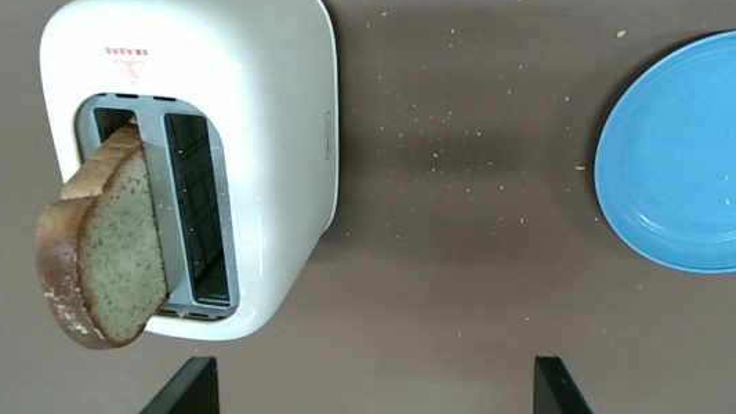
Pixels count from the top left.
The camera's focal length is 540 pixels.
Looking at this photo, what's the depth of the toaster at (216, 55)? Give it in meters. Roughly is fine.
0.27 m, roughly.

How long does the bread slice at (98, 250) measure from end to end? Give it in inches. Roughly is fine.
Maybe 4 in.

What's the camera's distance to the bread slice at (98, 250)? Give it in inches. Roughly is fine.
That's 10 in.

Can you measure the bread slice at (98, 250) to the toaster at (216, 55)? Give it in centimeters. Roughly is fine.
roughly 11 cm

